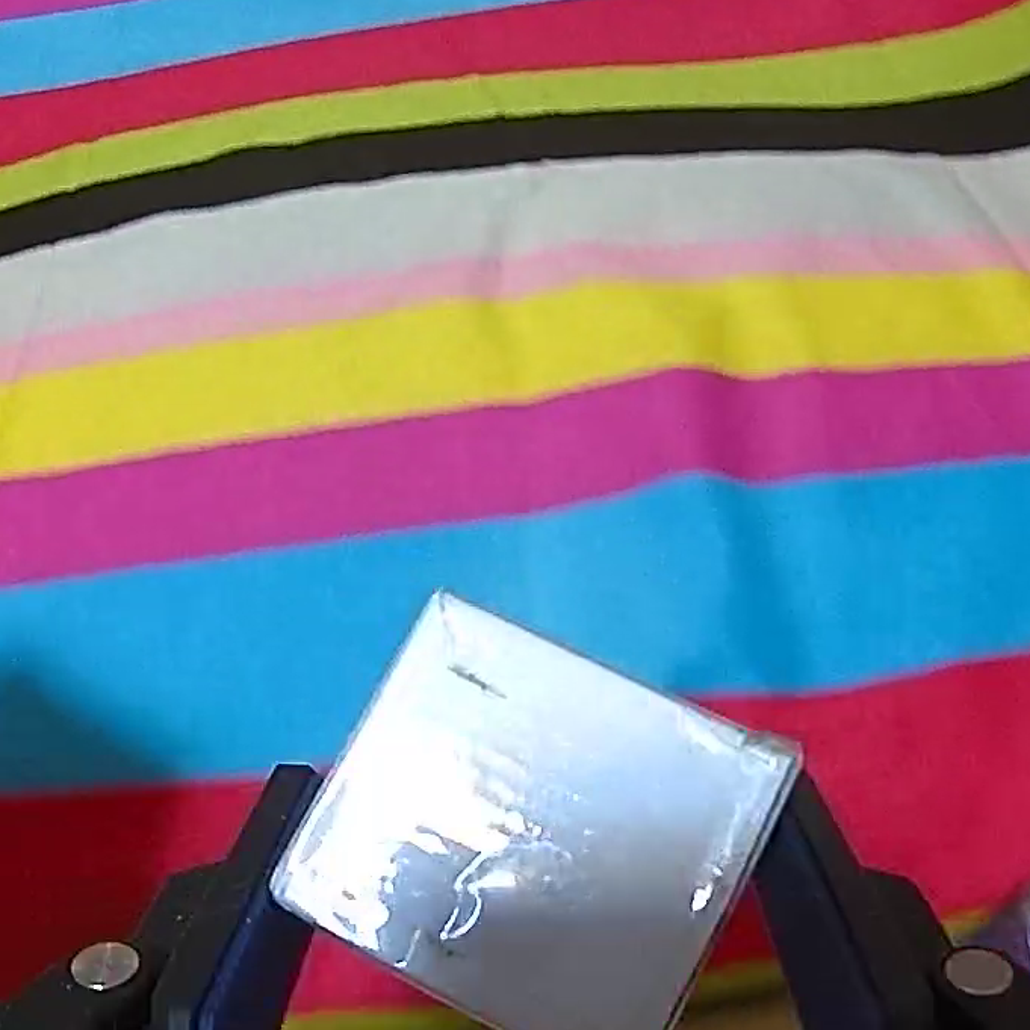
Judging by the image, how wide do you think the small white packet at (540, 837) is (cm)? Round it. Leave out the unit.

4

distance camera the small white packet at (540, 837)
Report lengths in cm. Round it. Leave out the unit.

9

